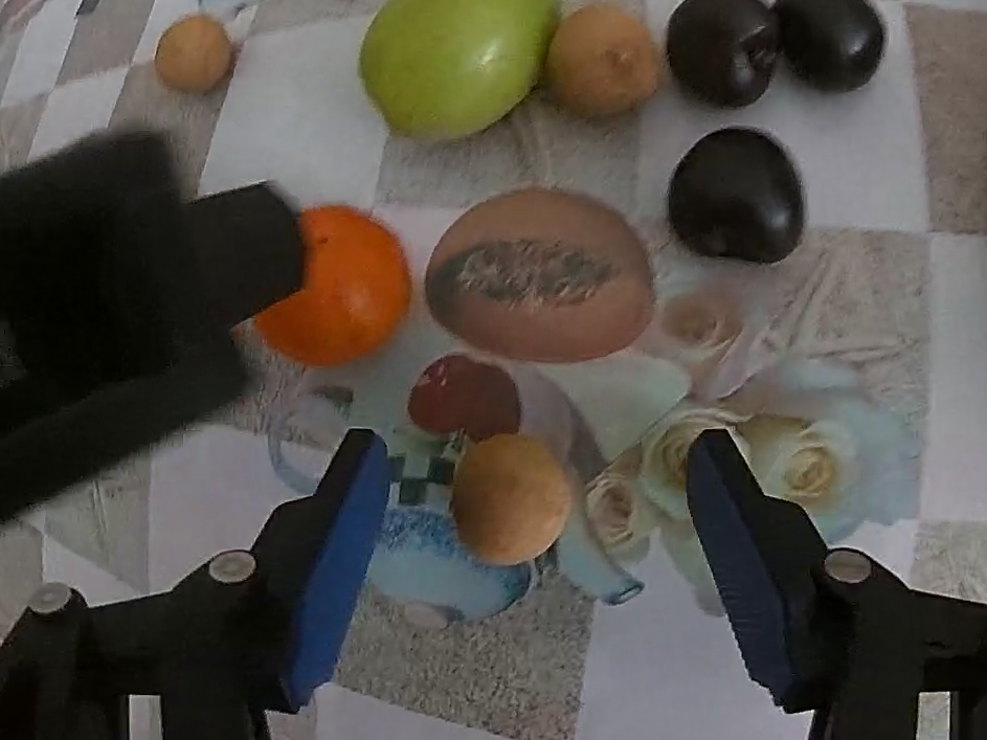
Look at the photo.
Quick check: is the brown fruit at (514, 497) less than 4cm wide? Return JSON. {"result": true}
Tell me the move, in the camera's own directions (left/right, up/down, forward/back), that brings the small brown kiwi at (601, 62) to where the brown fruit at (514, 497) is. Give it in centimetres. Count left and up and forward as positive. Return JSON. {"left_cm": 2, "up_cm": -9, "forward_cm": -1}
